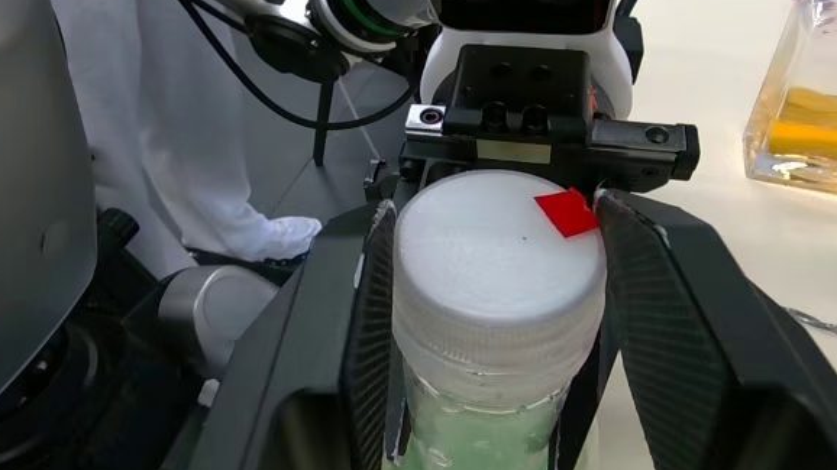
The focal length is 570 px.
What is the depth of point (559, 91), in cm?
13.8
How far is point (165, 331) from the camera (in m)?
0.42
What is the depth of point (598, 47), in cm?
15.0
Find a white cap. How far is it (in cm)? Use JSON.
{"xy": [498, 297], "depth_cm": 9.1}
